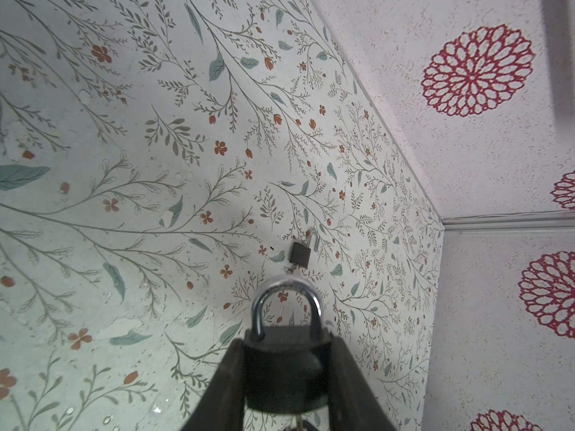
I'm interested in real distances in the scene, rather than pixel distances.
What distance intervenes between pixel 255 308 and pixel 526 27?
1.905 ft

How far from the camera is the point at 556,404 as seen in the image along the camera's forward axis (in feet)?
1.647

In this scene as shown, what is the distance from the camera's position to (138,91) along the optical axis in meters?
0.235

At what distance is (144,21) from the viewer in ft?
0.794

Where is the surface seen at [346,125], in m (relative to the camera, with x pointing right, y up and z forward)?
(0.112, 0.161, 0.459)

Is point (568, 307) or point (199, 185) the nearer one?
point (199, 185)

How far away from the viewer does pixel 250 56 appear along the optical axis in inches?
12.76

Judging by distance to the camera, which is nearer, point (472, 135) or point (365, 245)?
point (365, 245)

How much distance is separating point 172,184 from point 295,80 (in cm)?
24.9

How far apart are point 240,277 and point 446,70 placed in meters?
0.534

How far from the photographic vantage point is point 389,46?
18.65 inches

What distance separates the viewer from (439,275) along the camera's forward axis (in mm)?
743

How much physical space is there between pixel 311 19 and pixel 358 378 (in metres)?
0.498

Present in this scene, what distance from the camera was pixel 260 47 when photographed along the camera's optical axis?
1.105ft

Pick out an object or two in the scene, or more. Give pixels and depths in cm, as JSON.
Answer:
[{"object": "black padlock", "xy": [284, 372], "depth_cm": 8.4}]

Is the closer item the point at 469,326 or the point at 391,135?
the point at 391,135

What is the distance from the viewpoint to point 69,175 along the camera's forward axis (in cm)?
19.8

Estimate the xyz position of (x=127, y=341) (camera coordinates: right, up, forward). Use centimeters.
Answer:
(-14.2, -10.5, 21.6)
